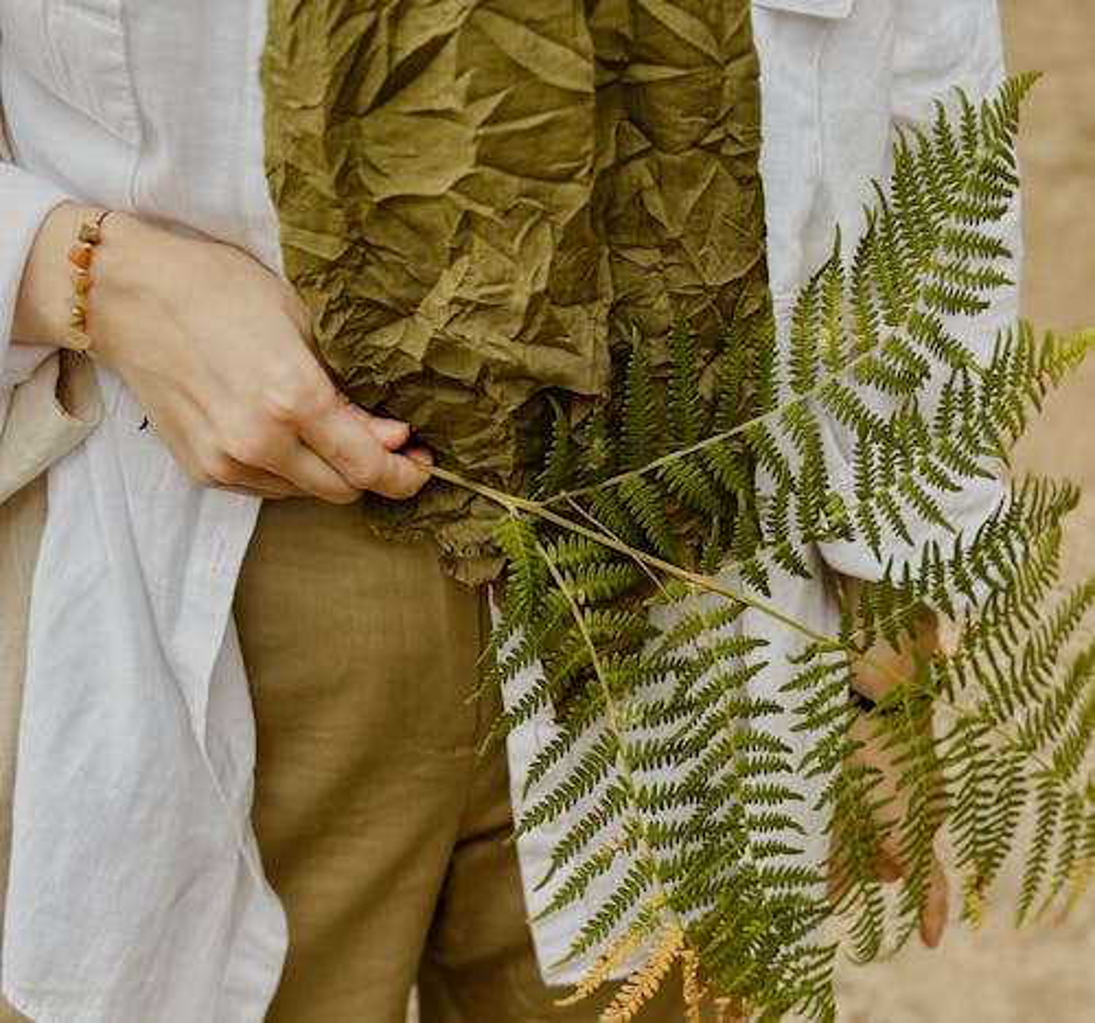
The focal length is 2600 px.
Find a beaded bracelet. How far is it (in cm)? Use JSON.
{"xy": [82, 281], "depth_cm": 106.8}
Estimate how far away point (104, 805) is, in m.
1.133
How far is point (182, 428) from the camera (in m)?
1.081
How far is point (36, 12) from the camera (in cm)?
104.7
